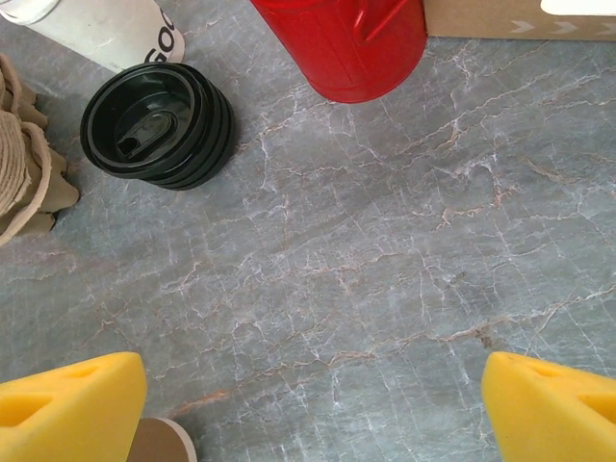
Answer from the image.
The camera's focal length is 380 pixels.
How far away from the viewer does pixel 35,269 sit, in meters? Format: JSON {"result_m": 0.368}
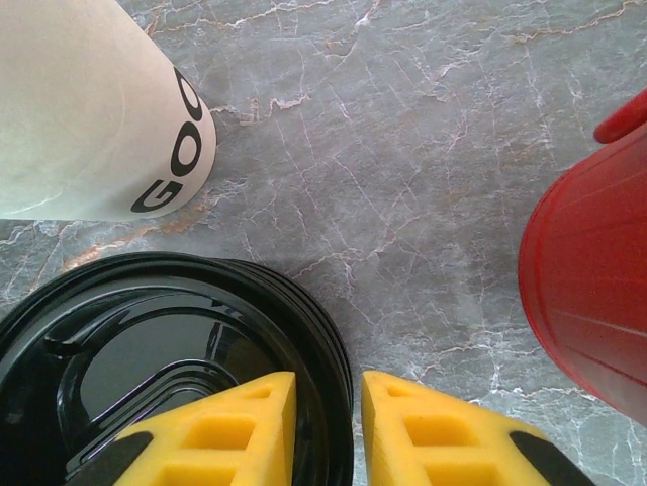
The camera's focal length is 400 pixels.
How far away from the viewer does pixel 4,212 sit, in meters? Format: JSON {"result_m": 0.100}
